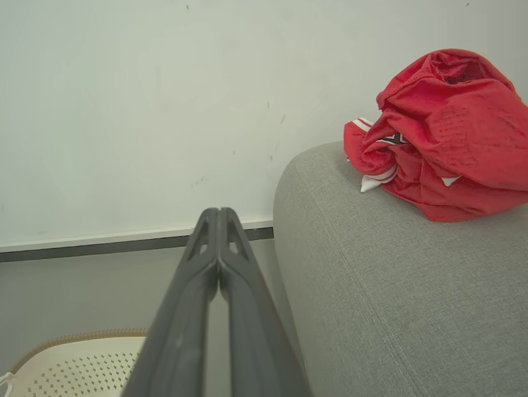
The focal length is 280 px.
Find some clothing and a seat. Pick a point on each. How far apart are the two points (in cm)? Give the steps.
Clothing: at (456, 134), depth ≈ 25.3 cm
Seat: at (410, 292), depth ≈ 24.9 cm
Gap in the image plane ≈ 15.0 cm
Depth gap = 25.3 − 24.9 = 0.4 cm
Straight-line distance = √(gap in the image plane² + depth gap²) = √(15.0² + 0.4²) = 15.0 cm
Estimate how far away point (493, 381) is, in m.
0.18
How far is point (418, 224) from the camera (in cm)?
30.0
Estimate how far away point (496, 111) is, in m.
0.24
